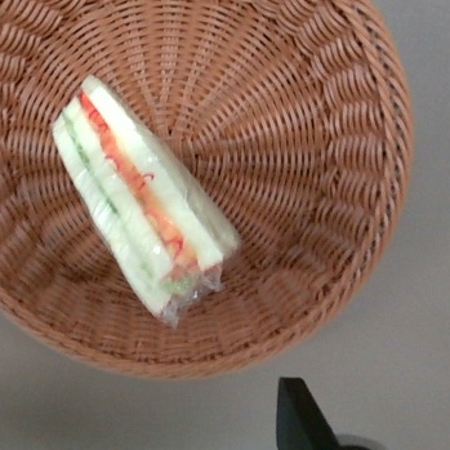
Prompt: Give the along-axis distance from the fingertip plane to the basket @ (322, 50). A rough figure will do. Use a full sentence.
Response: The fingertips would come level with the basket @ (322, 50) after a forward move of 17 centimeters.

Prompt: How far apart sideways are the gripper tips and the basket @ (322, 50), and in what direction? A rough figure will do. Use a full sentence.
Response: The lateral move that lines the hand up with the basket @ (322, 50) is 11 centimeters right.

Prompt: In the wrist camera, up or down from the end effector centerline, how far is the basket @ (322, 50)? A rough figure will do. Use a full sentence.
Response: In the tool frame, the up-or-down offset from the tool line to the basket @ (322, 50) is 13 centimeters up.

